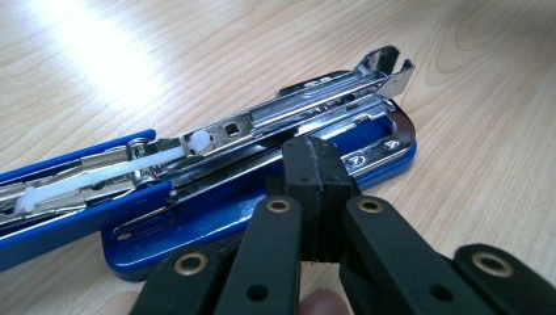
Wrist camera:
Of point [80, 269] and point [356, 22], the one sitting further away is point [356, 22].
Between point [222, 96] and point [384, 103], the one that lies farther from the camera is point [222, 96].
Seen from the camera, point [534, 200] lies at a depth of 12.2 cm.
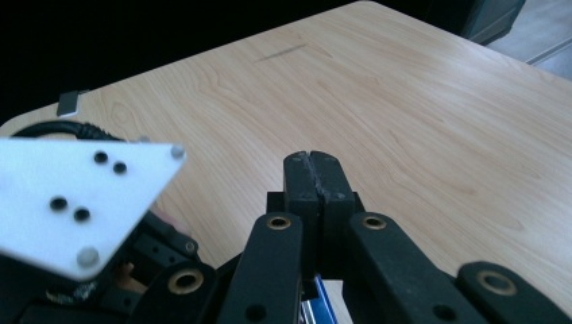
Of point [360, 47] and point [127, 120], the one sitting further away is point [360, 47].
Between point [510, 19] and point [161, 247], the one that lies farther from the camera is point [510, 19].
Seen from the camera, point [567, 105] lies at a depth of 32.7 cm.
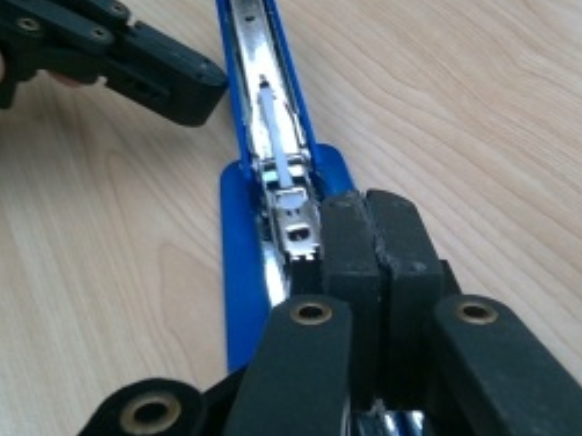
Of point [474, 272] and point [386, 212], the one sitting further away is point [474, 272].
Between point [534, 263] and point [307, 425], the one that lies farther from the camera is point [534, 263].
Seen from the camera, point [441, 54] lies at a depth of 23.9 cm.
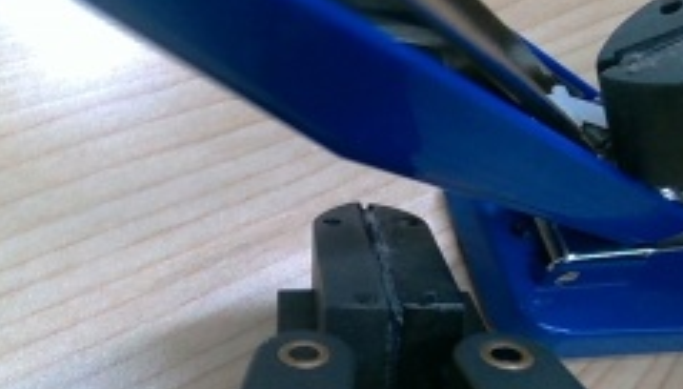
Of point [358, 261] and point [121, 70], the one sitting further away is point [121, 70].
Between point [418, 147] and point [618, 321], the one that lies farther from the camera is point [618, 321].
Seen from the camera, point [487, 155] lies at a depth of 8.4 cm.
